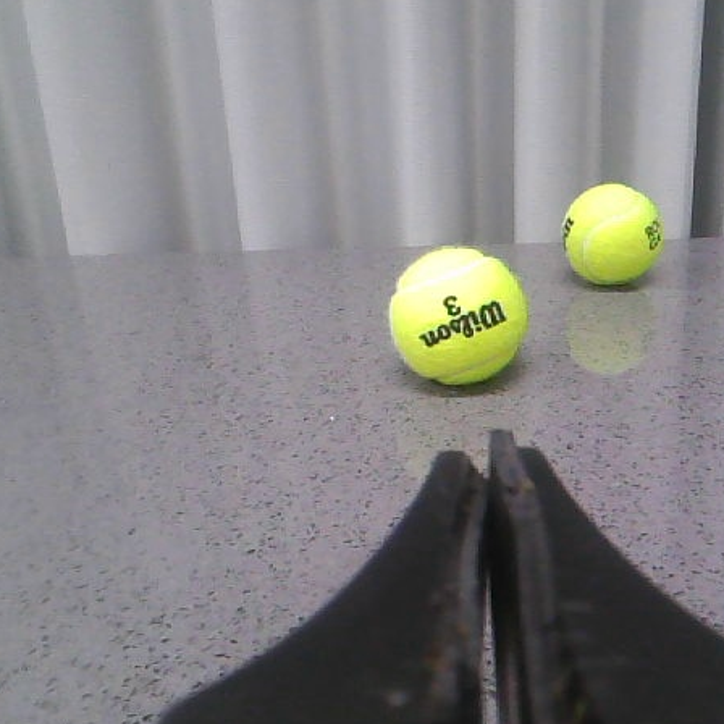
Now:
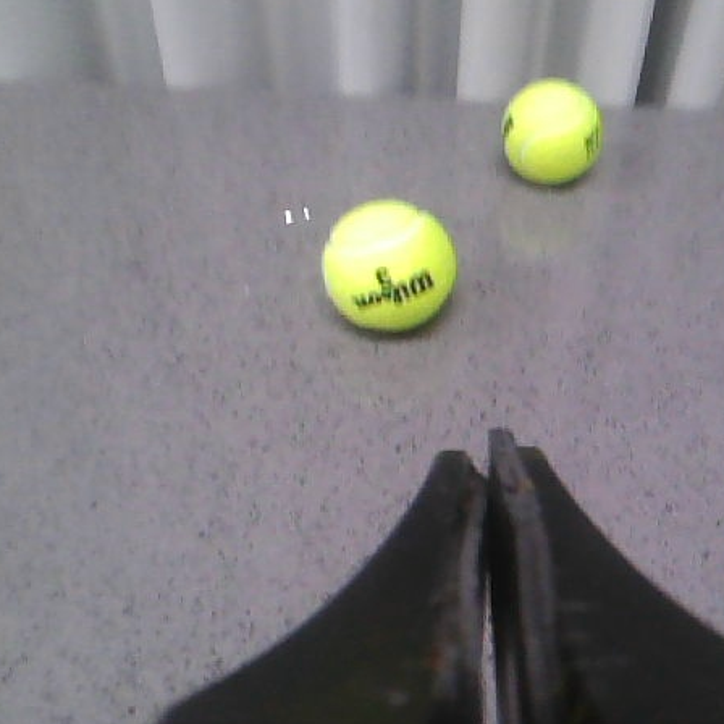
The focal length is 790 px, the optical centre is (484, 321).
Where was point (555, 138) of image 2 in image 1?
[615, 226]
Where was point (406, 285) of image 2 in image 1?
[476, 316]
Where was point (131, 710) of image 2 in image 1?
[147, 717]
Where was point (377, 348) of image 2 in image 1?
[448, 401]
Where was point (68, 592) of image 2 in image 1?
[90, 606]
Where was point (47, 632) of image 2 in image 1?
[59, 644]
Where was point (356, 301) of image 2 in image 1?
[424, 340]
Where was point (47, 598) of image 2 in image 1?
[65, 613]
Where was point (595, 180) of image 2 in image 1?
[661, 282]
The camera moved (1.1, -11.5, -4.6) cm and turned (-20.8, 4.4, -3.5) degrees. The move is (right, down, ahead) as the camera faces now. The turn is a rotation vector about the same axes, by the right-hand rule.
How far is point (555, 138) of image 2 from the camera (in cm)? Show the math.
Match in image 1: (615, 226)
Lens distortion: small
Without the rotation = (615, 226) rotated by (20.8, -4.4, 3.5) degrees = (580, -82)
Shift in y = -82 - 138 = -220 px
Pixels from centre = -82 - 321 = -403 px
Depth = (focal length * move down - pixels from centre * move ahead) / shift = (790 * (-11.5) - (-403) * (-4.6)) / (-220) = (-9085 - 1853.8) / (-220) = -10938.8 / (-220) = 49.7 cm
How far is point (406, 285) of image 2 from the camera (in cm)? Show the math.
Match in image 1: (476, 316)
Lens distortion: small
Without the rotation = (476, 316) rotated by (20.8, -4.4, 3.5) degrees = (421, 12)
Shift in y = 12 - 285 = -273 px
Pixels from centre = 12 - 321 = -309 px
Depth = (focal length * move down - pixels from centre * move ahead) / shift = (790 * (-11.5) - (-309) * (-4.6)) / (-273) = (-9085 - 1421.4) / (-273) = -10506.4 / (-273) = 38.5 cm
